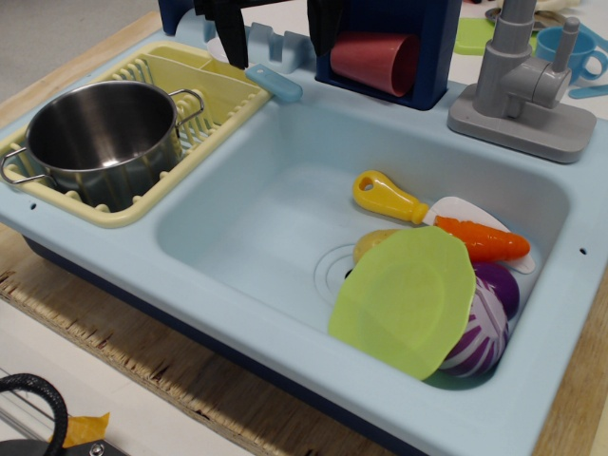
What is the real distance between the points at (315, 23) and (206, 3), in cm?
7.2
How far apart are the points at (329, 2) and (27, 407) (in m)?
0.29
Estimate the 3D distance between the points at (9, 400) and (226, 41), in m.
0.24
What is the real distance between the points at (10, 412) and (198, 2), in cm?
25.3
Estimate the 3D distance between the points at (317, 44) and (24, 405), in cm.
27.9
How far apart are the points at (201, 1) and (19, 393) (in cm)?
24.5
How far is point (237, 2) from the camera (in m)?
0.36
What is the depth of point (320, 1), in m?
0.36
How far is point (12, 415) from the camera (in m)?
0.27
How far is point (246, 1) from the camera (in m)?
0.36
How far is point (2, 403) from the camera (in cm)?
27.6
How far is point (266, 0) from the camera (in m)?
0.37
